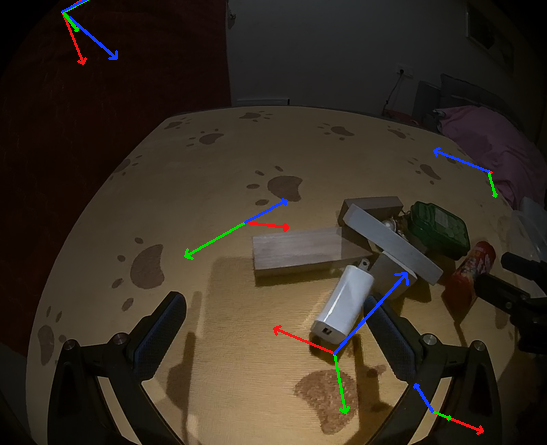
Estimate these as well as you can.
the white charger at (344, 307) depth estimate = 11 cm
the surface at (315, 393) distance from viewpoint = 10 cm
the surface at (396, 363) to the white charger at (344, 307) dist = 5 cm
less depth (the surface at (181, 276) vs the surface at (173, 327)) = the surface at (173, 327)
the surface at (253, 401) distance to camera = 10 cm
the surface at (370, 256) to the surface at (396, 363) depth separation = 8 cm
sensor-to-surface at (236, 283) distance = 15 cm
